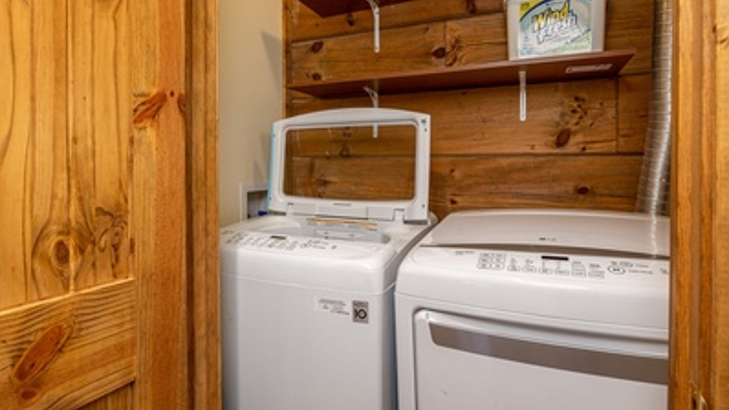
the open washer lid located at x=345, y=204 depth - 170 centimeters.
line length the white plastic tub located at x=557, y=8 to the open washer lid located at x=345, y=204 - 89 centimeters.
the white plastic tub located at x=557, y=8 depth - 146 centimeters.
